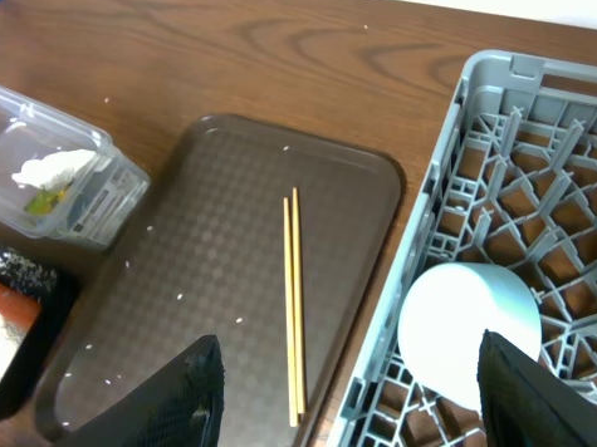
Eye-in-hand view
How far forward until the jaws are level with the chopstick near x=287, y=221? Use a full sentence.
Along the gripper's pointing direction, the chopstick near x=287, y=221 lies ahead of the fingertips by 35.3 cm.

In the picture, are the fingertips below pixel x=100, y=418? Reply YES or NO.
NO.

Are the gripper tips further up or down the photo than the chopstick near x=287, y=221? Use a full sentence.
In the photo, the gripper tips appear further down.

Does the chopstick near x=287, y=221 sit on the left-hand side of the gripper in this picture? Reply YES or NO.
YES.

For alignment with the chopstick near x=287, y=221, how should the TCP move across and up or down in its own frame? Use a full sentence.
The sideways and vertical offset from the gripper's axis to the chopstick near x=287, y=221 is 7.9 cm to the left and 12.7 cm down.

